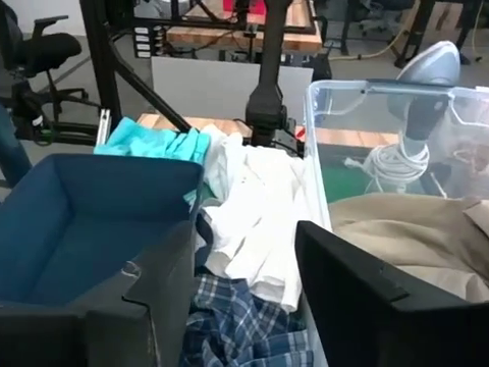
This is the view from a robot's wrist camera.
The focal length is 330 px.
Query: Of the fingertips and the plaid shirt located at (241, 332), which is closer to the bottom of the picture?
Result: the plaid shirt located at (241, 332)
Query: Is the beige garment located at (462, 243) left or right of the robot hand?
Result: right
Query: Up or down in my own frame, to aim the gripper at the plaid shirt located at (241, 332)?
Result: down
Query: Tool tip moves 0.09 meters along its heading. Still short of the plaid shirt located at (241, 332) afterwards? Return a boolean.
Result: true
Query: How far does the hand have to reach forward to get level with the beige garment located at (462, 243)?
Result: 271 millimeters
